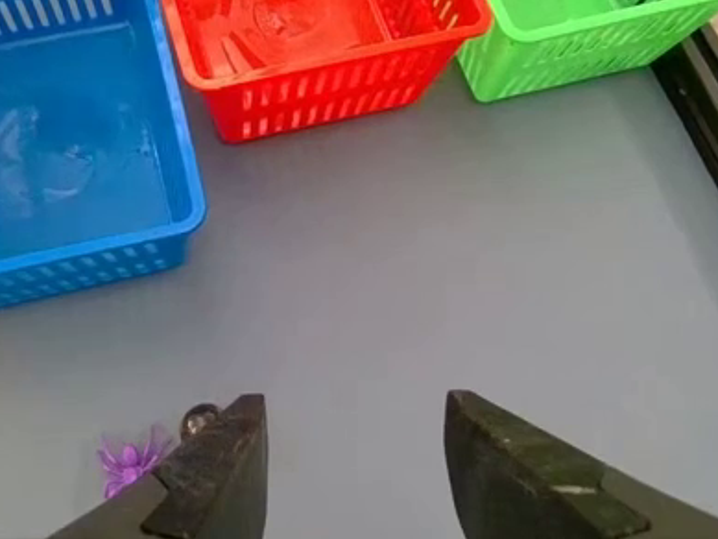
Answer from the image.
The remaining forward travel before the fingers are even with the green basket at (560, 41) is 0.153m.
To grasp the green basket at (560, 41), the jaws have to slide right.
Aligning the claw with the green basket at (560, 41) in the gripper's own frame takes 0.089m to the right and 0.078m up.
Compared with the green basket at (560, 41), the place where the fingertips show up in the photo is lower.
